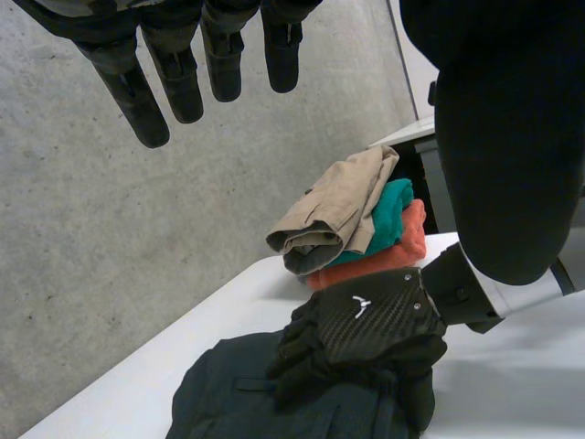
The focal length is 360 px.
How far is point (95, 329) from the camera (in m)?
0.65
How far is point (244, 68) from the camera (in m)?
1.10
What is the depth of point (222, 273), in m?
0.91
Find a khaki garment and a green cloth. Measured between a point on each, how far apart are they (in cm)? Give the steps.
Khaki garment: at (327, 223), depth ≈ 51.9 cm
Green cloth: at (397, 196), depth ≈ 58.3 cm
Gap in the image plane ≈ 12.7 cm
Depth gap = 58.3 - 51.9 = 6.4 cm
Total distance = √(gap in the image plane² + depth gap²) = √(12.7² + 6.4²) = 14.2 cm
